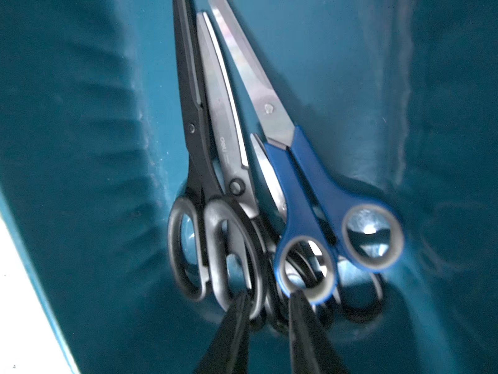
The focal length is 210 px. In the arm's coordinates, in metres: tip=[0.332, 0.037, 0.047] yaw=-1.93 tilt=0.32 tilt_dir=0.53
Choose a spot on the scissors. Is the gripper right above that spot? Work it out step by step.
Scissors: pixel (292, 156)
Where the gripper would land: (267, 276)
Offset right in the picture ≈ 0.009 m
Offset up in the picture ≈ 0.060 m
Picture right, in the arm's axes = (cos(yaw), sin(yaw)) = (cos(-1.93), sin(-1.93)) = (-0.352, -0.936)
Picture up, in the arm's axes = (-sin(yaw), cos(yaw)) = (0.936, -0.352)
Move = offset right × picture right + offset up × picture up = 0.009 × (-0.352, -0.936) + 0.060 × (0.936, -0.352) = (0.053, -0.030) m
Goal = tip + move = (0.332, 0.037) + (0.053, -0.030) = (0.385, 0.007) m
Distance to move = √(0.053² + (-0.030)²) = 0.061 m
Lined up (within 0.02 m)? 0.061 ≥ 0.02, so no
